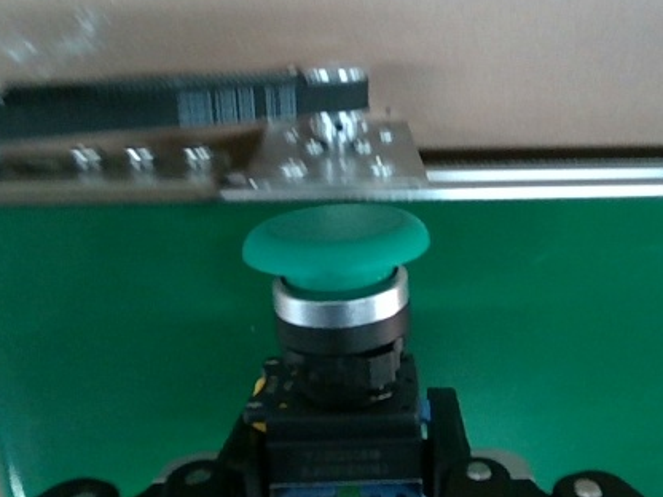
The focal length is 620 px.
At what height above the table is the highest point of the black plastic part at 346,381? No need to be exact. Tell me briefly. It reaches 12 centimeters.
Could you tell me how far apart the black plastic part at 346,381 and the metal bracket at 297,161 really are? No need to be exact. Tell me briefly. I get 8 centimeters.
